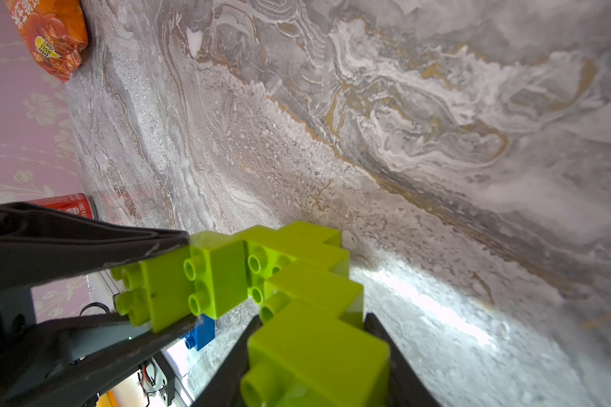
Q: Camera view: the lime-green brick at (214, 267) left or right of the gripper?
A: Left
Q: How far in front of the end effector tip, along its axis, is the lime-green brick at (214, 267)? Roughly is fine.
A: 2 cm
Q: What distance lies between the lime green brick at (318, 362) and the tips of the gripper? Roughly is fine.
A: 4 cm
